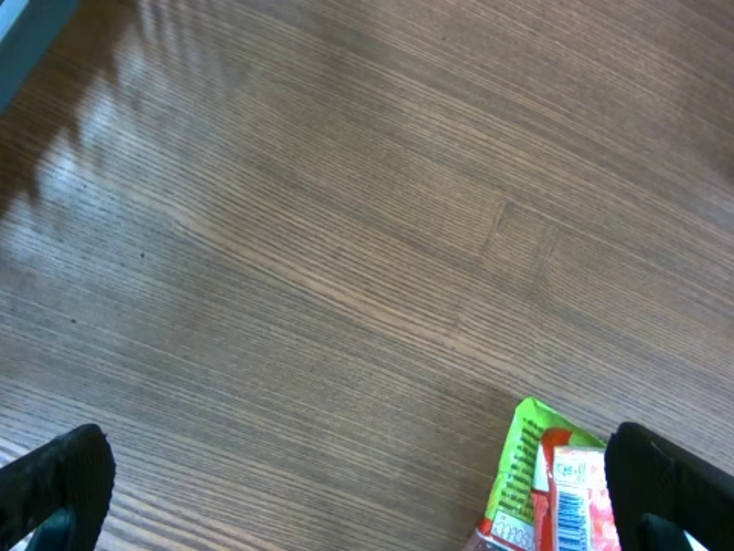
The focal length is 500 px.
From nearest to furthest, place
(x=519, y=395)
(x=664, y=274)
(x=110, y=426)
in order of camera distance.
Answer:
(x=110, y=426)
(x=519, y=395)
(x=664, y=274)

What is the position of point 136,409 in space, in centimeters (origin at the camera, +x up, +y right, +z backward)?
(-6.6, -11.4, -24.2)

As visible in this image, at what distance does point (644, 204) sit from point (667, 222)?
19 millimetres

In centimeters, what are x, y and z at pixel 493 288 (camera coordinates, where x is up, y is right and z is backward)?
(-0.8, 7.3, -28.7)

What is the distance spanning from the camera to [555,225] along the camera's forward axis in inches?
11.83

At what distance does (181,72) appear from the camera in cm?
26.9

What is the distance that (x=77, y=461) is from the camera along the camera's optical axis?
0.280ft

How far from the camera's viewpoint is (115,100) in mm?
260

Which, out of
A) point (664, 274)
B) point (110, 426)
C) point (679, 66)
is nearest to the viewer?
point (110, 426)

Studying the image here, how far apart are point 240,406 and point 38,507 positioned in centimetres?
17.9

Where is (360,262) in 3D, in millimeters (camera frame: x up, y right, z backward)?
(7, -4, -274)

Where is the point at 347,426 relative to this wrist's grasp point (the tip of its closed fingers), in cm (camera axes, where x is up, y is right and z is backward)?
(-4.5, -0.8, -16.6)

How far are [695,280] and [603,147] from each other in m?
0.10

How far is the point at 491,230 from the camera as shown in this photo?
29.2 centimetres

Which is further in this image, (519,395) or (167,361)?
(519,395)

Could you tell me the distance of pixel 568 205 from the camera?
0.30m

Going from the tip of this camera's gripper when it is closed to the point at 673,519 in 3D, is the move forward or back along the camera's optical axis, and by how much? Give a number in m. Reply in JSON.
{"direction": "back", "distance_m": 0.020}

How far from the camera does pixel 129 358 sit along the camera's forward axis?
245 millimetres

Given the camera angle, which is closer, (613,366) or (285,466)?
(285,466)

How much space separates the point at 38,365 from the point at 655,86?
399 mm

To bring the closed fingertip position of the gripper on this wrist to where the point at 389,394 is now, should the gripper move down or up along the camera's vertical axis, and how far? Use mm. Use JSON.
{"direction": "down", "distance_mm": 30}

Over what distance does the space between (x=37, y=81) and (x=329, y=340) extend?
0.665ft

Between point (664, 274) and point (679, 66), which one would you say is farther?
point (679, 66)

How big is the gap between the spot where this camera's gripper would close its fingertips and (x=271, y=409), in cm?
17.0

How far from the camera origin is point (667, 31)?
336 millimetres

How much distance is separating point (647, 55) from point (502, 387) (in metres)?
0.24

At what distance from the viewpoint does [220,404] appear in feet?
0.82
